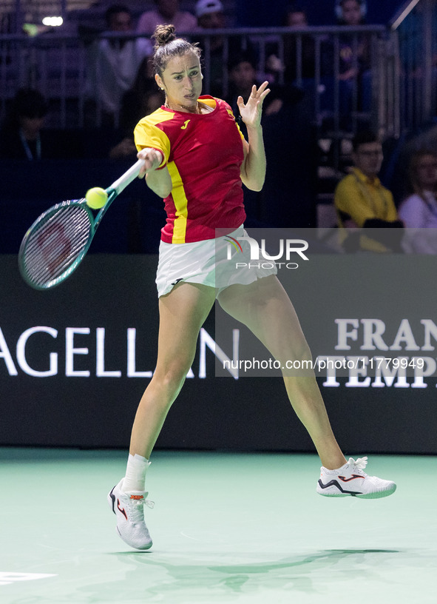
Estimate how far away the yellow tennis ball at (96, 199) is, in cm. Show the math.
Edge pixels: (85, 198), (108, 198)
Physical span: about 7.1 cm
Span in the image = 108 - 85 = 23 px
Focal length: about 1950 px
Distance = focal length * physical span / span in the image = 1950 * 7.1 / 23 = 602.0 cm
